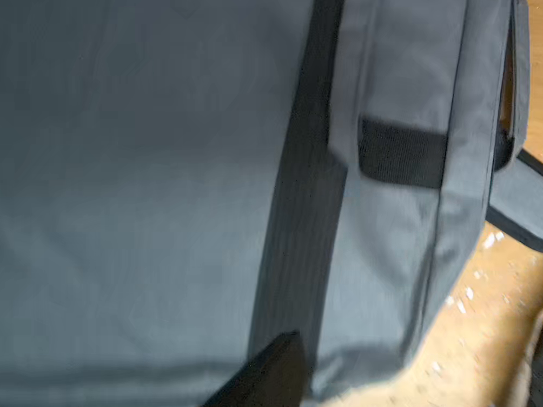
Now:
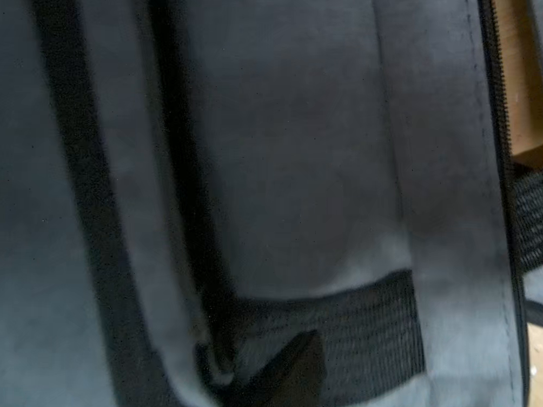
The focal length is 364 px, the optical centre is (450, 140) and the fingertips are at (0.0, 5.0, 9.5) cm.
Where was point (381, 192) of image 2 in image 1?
[446, 88]
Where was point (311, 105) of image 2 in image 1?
[428, 38]
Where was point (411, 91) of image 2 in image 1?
[473, 49]
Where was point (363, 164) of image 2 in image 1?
[443, 72]
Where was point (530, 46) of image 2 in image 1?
[511, 68]
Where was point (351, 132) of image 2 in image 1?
[442, 56]
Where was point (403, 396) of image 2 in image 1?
[426, 198]
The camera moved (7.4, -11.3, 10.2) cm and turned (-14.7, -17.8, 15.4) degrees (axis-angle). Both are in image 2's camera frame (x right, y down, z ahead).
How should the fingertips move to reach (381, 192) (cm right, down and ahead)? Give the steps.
In image 1: (446, 88)
Lens distortion: small
Corrected for the turn = (446, 88) rotated by (14.7, 17.8, -15.4) degrees = (536, -30)
Shift in y = -30 - 192 = -222 px
Pixels from centre = -30 - 140 = -170 px
Depth = (focal length * move down - pixels from centre * move ahead) / shift = (364 * (-11.3) - (-170) * 10.2) / (-222) = (-4113.2 - (-1734)) / (-222) = -2379.2 / (-222) = 10.7 cm
Right of the camera = (x - centre x) * depth / focal length = (381 - 450) * 10.7 / 364 = -2.0 cm
Down from the camera = (y - centre y) * depth / focal length = (192 - 140) * 10.7 / 364 = 1.5 cm
Offset = (right, down, depth) - fingertips = (-2.0, 1.5, 10.7) - (0.0, 5.0, 9.5) = (-2.0, -3.5, 1.2) cm
Between the fingers? no
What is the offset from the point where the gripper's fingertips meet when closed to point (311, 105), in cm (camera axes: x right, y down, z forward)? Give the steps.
In image 1: (428, 38)
Lens distortion: small
Corrected for the turn = (428, 38) rotated by (14.7, 17.8, -15.4) degrees = (502, -81)
Shift in x = 502 - 311 = 191 px
Pixels from centre = 502 - 450 = 52 px
Depth = (focal length * move right - pixels from centre * move ahead) / shift = (364 * 7.4 - 52 * 10.2) / 191 = (2693.6 - 530.4) / 191 = 2163.2 / 191 = 11.3 cm
Right of the camera = (x - centre x) * depth / focal length = (311 - 450) * 11.3 / 364 = -4.3 cm
Down from the camera = (y - centre y) * depth / focal length = (105 - 140) * 11.3 / 364 = -1.1 cm
Offset = (right, down, depth) - fingertips = (-4.3, -1.1, 11.3) - (0.0, 5.0, 9.5) = (-4.3, -6.1, 1.8) cm
Between the fingers? no
